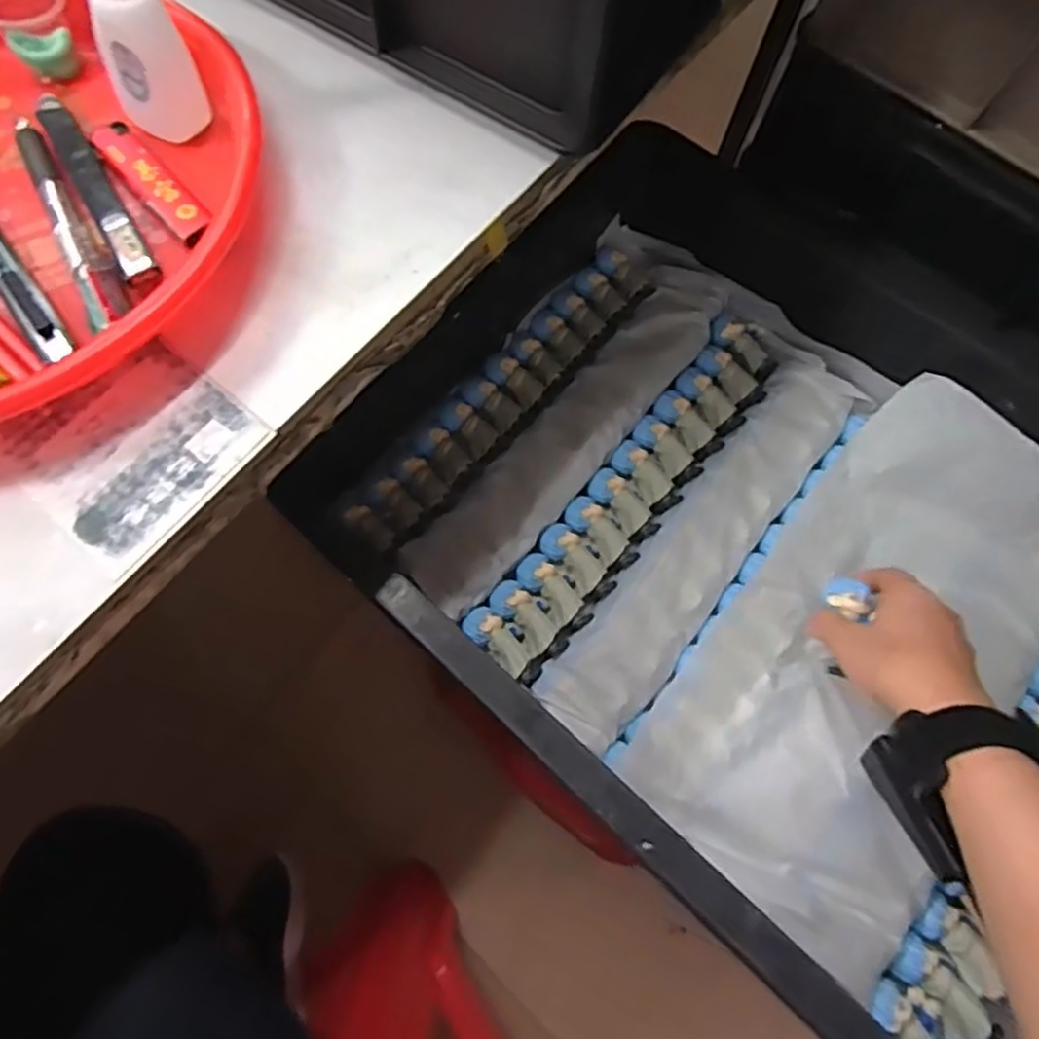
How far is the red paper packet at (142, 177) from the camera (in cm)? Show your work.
Endpoints: (97, 127), (201, 234)
Physical span: about 6.8 cm
Span in pixels = sqrt((201 - 97)^2 + (234 - 127)^2) = 149 px
Focal length: about 710 px
Distance = focal length * physical span / span in pixels = 710 * 6.8 / 149 = 32.4 cm
